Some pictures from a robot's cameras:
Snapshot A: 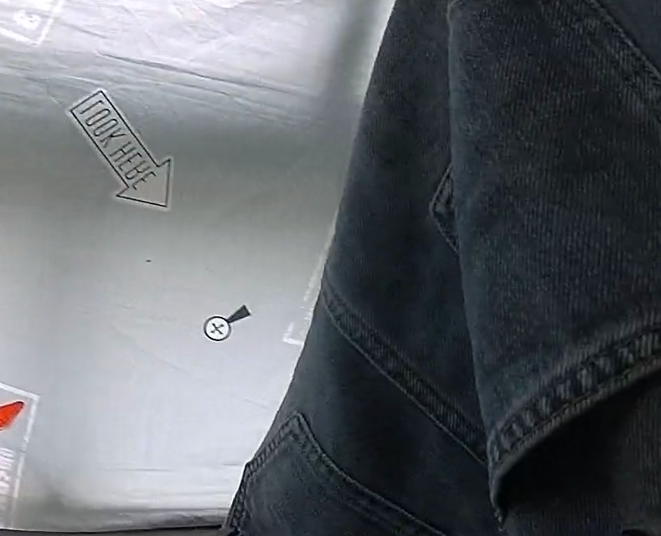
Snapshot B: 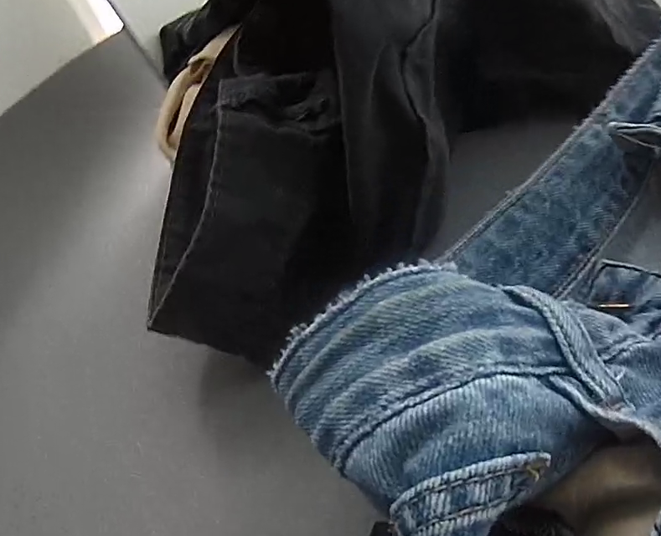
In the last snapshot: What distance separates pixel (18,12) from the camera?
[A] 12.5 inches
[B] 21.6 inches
B
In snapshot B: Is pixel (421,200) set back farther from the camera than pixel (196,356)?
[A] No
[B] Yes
A
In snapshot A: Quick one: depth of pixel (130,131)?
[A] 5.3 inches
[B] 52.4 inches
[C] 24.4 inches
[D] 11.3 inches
C
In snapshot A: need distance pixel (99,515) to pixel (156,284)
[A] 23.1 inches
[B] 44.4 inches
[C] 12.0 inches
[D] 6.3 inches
C
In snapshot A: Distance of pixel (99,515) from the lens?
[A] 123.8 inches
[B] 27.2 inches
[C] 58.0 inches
B
